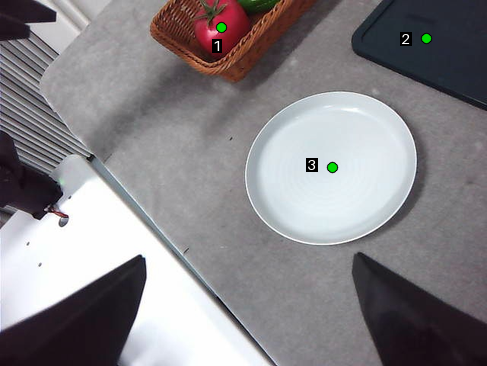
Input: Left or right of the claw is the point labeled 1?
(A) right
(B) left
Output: (B)
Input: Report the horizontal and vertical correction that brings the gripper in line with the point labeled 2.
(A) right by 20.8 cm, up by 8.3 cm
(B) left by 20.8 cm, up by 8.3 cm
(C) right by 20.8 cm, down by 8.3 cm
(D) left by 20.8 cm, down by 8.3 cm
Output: (A)
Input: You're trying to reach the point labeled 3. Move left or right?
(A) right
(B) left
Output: (A)
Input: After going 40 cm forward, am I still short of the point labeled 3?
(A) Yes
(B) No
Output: (B)
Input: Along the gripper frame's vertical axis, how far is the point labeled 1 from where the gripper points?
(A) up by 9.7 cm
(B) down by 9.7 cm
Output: (A)
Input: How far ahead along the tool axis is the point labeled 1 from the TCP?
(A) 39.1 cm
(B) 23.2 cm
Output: (A)
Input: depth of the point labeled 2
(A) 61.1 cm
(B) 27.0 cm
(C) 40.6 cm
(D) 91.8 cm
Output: (C)
